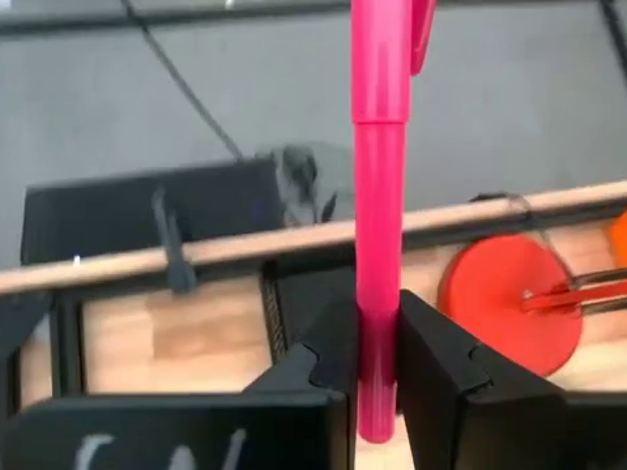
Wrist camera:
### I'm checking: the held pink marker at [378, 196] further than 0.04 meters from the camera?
yep

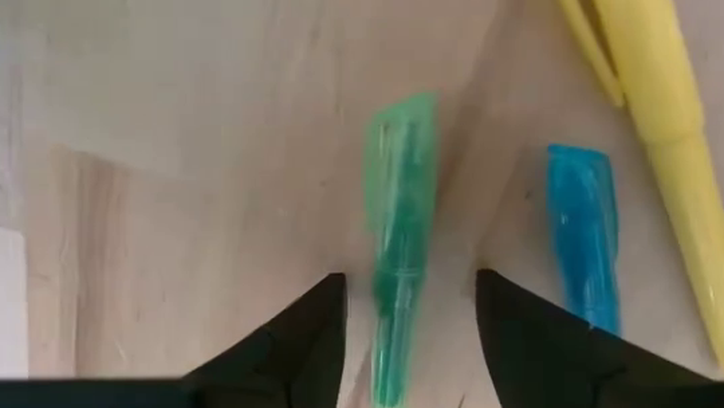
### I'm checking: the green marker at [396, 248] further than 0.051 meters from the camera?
yep

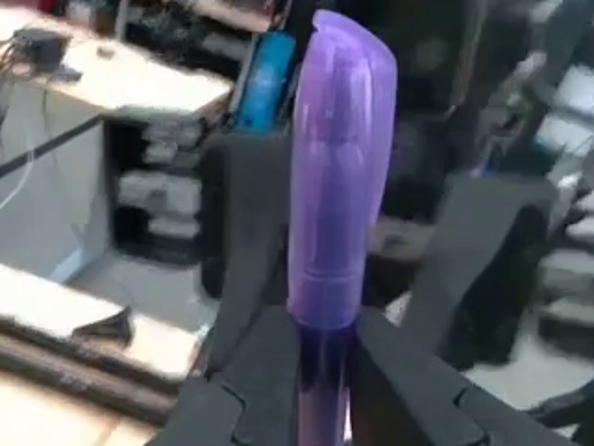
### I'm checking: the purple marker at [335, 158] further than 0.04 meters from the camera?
yep

